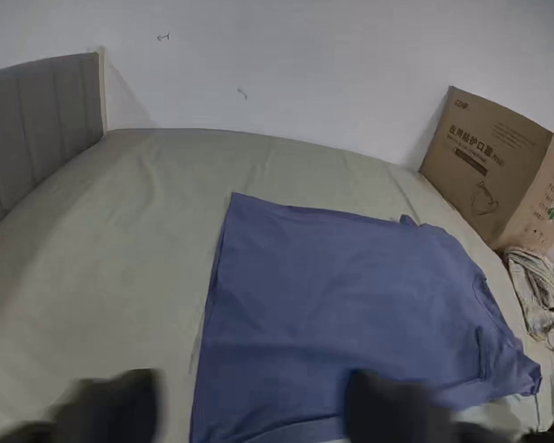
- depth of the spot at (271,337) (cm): 29.4
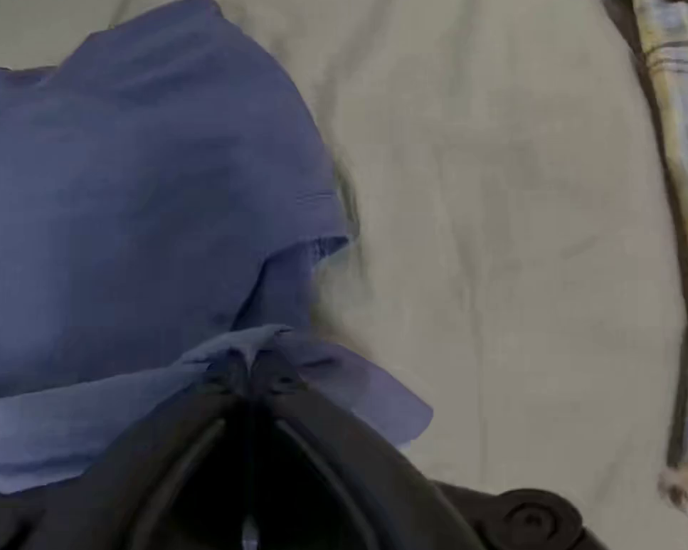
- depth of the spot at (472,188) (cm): 18.6
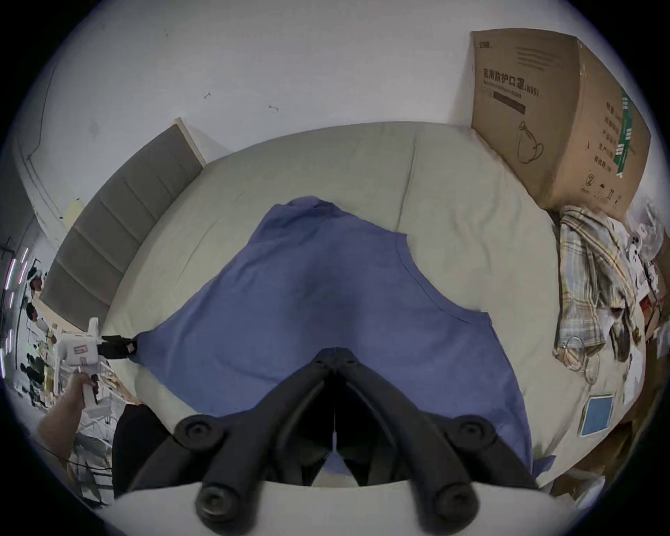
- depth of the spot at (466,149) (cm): 48.7
